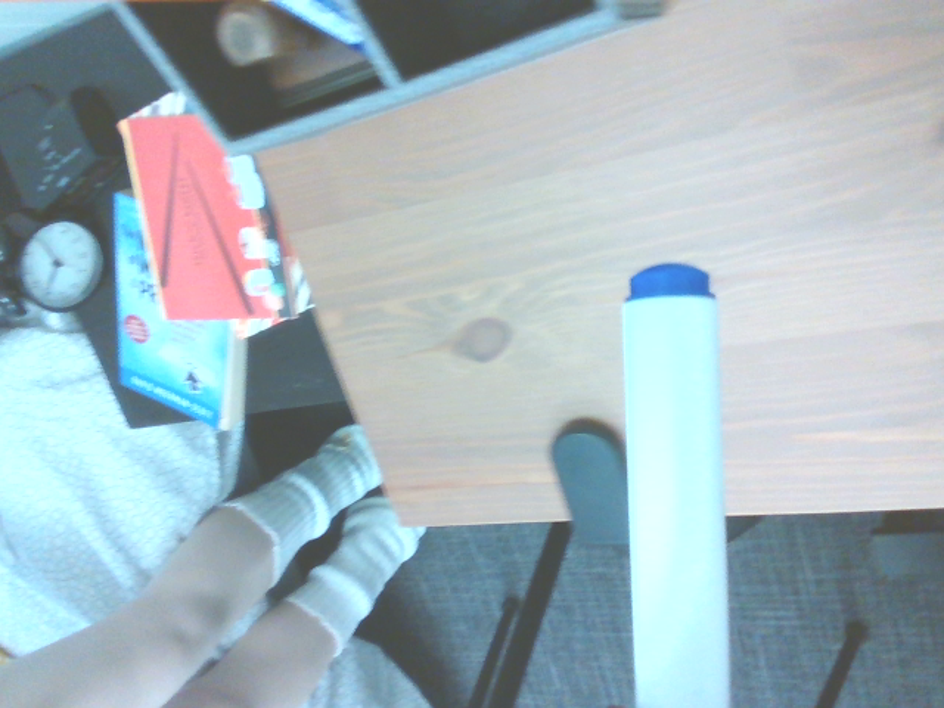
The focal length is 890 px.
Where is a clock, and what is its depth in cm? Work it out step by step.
Pixel: (52, 264)
Endpoints: (61, 221), (61, 310)
Apparent size = 310 - 221 = 89 px
Physical size ≈ 8.3 cm
Distance from the camera = focal length · physical size / apparent size = 890 · 8.3 / 89 = 83.0 cm
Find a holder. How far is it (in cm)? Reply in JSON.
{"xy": [444, 81], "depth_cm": 34.9}
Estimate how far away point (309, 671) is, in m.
1.09
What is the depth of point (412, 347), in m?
0.45
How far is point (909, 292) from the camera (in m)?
0.35
